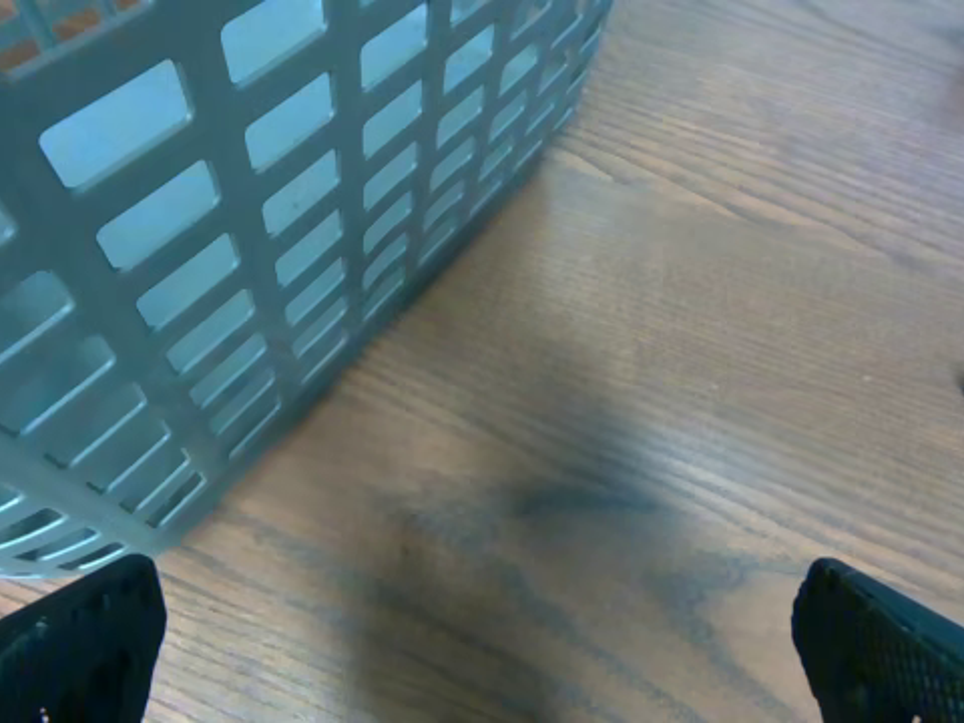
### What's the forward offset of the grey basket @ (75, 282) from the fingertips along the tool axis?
The remaining forward travel before the fingers are even with the grey basket @ (75, 282) is 4.3 cm.

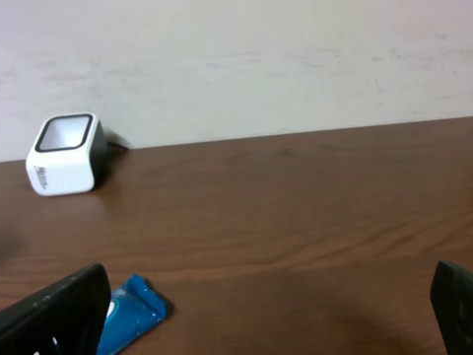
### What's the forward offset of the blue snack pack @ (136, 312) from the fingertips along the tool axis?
The remaining forward travel before the fingers are even with the blue snack pack @ (136, 312) is 12.2 cm.

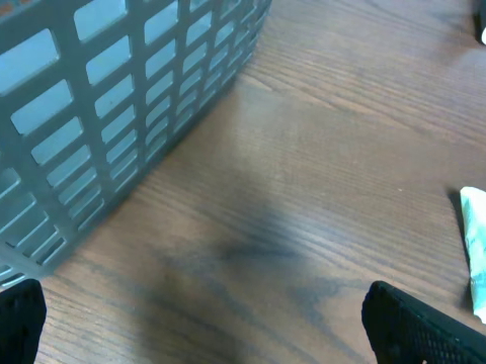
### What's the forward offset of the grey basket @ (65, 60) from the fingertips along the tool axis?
The remaining forward travel before the fingers are even with the grey basket @ (65, 60) is 5.8 cm.

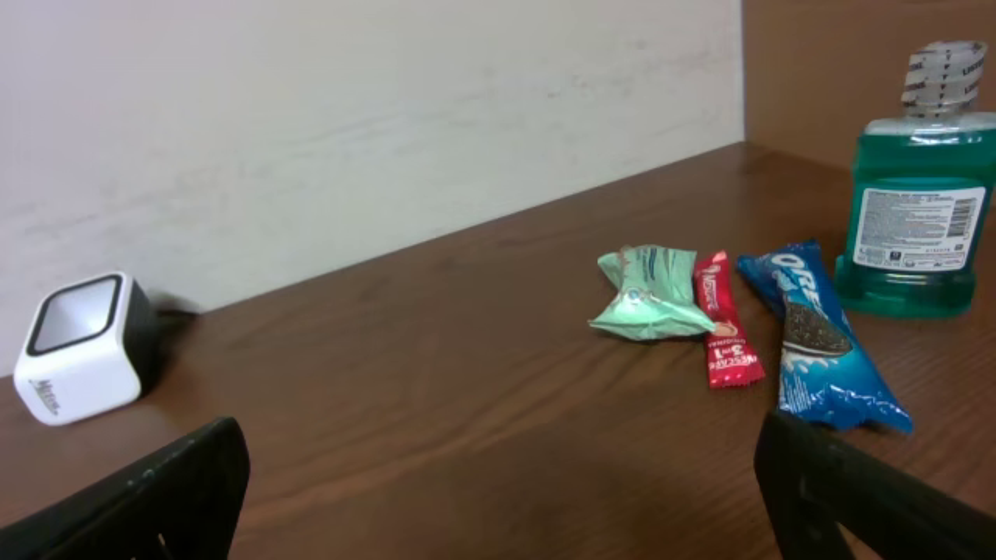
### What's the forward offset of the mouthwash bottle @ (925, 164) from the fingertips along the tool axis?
The remaining forward travel before the fingers are even with the mouthwash bottle @ (925, 164) is 23.0 cm.

